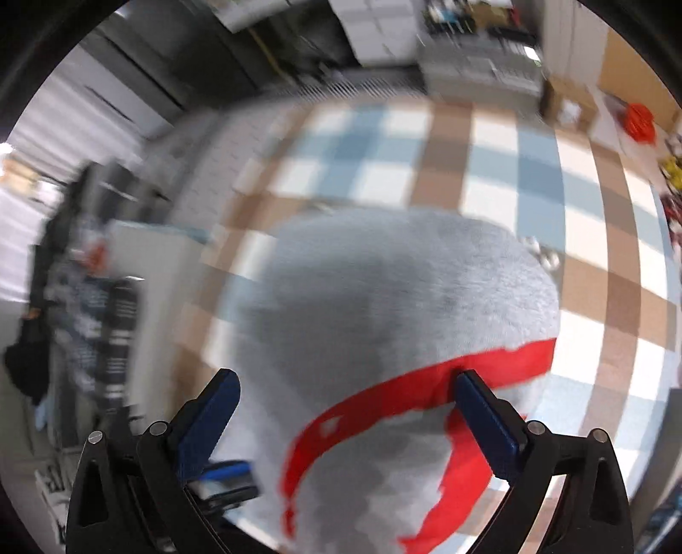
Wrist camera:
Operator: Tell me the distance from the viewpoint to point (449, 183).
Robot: It's about 0.266 m away.
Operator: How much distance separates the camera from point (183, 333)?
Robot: Estimated at 0.326 m.
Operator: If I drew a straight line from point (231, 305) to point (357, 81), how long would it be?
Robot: roughly 1.320 m
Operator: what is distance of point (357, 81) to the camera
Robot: 1.011 m, roughly.
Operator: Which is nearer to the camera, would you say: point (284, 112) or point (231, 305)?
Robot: Should be point (231, 305).
